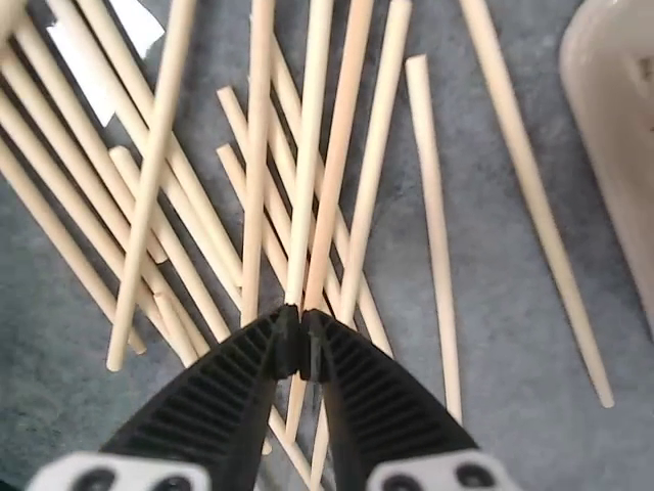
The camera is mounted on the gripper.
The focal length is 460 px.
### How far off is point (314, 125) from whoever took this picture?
141 millimeters

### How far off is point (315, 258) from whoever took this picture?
161 millimeters

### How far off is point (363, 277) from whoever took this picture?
167 millimeters

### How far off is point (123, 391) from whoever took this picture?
194 millimeters

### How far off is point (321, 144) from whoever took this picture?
146 millimeters

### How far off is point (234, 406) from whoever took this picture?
92 millimeters

